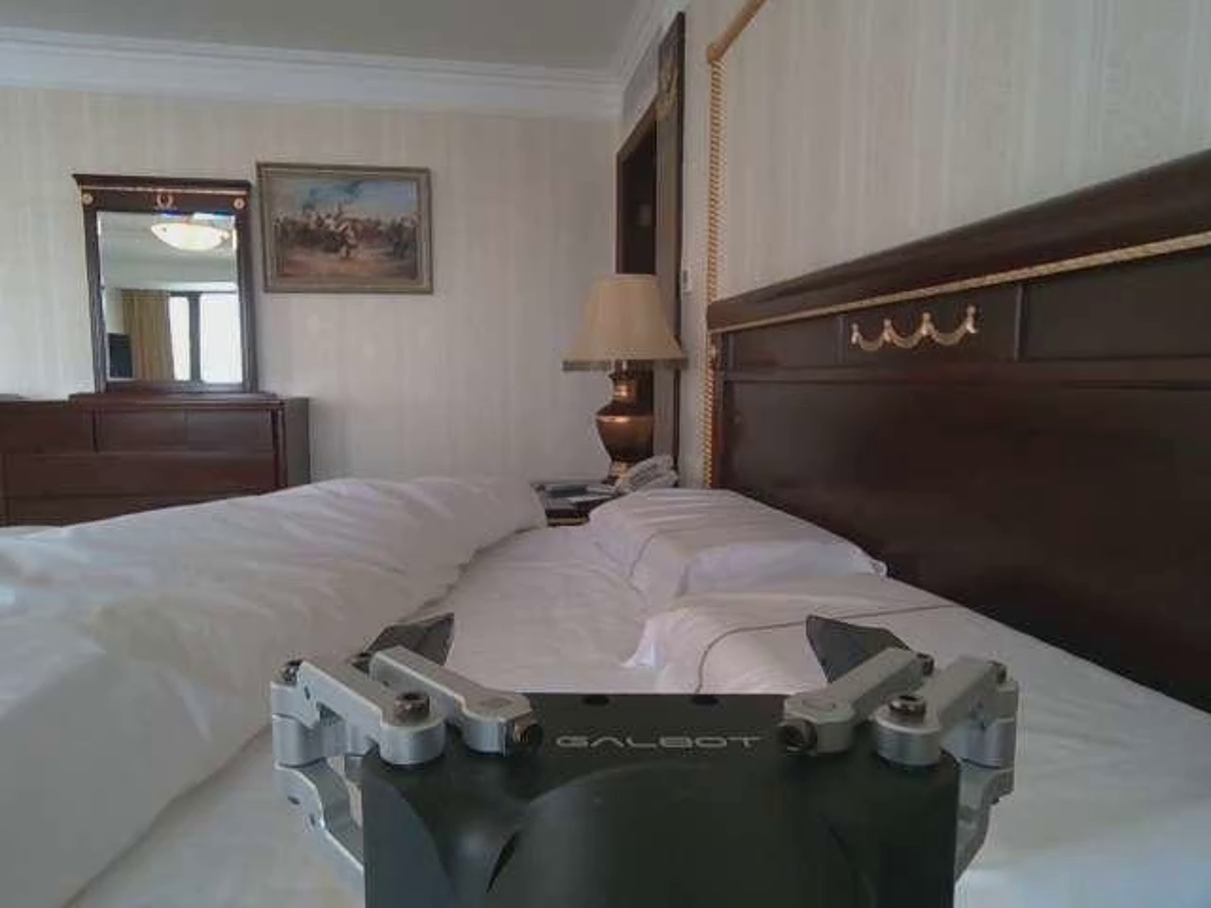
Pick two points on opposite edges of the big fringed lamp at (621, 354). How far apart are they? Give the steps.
Actual size ≈ 56.3 cm
Edge pixels: (594, 282), (652, 436)
Size in the image = √((652 - 594)² + (436 - 282)²) = 165 px
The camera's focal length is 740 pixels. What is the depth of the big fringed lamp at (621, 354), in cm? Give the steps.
Distance = focal length × actual size / size in the image = 740 × 56.3 / 165 = 252.5 cm
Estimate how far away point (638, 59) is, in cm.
328.1
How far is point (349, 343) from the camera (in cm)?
362.2
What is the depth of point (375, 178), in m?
3.548
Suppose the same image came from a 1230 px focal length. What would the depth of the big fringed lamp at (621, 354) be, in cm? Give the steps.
Distance = focal length × actual size / size in the image = 1230 × 56.3 / 165 = 419.7 cm
